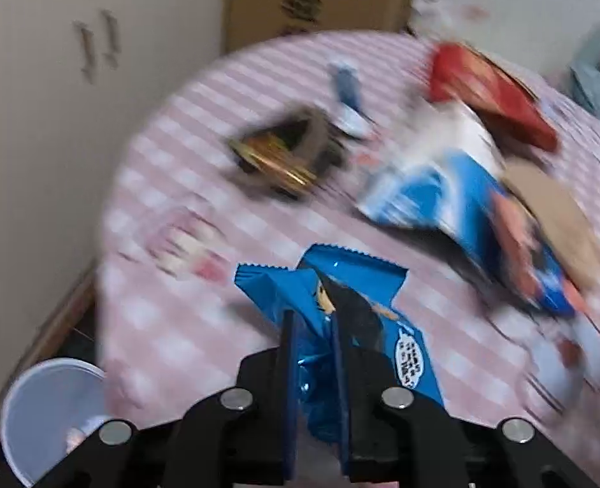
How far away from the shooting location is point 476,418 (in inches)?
5.71

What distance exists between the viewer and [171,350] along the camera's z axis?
0.150m

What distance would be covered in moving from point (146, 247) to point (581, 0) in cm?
177.5

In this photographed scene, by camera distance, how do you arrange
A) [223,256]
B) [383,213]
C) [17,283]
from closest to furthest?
[223,256] < [383,213] < [17,283]

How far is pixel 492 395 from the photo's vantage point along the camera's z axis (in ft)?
0.499

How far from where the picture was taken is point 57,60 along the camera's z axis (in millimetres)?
533

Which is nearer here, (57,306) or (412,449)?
(412,449)

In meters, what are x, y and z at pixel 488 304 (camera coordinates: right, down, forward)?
(0.097, 0.032, 0.184)

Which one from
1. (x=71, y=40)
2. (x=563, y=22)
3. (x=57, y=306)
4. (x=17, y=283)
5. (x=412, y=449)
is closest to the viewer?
(x=412, y=449)

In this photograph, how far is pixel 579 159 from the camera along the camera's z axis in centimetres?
30.2

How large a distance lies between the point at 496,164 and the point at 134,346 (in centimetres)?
22.2

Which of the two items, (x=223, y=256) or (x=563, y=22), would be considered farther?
(x=563, y=22)

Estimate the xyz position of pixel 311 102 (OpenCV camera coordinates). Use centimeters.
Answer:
(0.8, -10.6, 28.0)

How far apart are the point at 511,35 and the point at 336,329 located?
171.1 centimetres

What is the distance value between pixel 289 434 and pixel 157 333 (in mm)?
96

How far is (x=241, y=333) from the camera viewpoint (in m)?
0.159

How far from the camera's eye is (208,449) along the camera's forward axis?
6.6 centimetres

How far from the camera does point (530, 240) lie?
177mm

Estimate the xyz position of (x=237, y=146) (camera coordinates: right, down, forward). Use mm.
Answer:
(-33, -51, 198)

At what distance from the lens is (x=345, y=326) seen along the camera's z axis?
0.113 meters

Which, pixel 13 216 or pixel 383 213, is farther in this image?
pixel 13 216

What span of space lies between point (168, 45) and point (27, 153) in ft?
1.469

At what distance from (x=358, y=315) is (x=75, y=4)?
2.320 ft
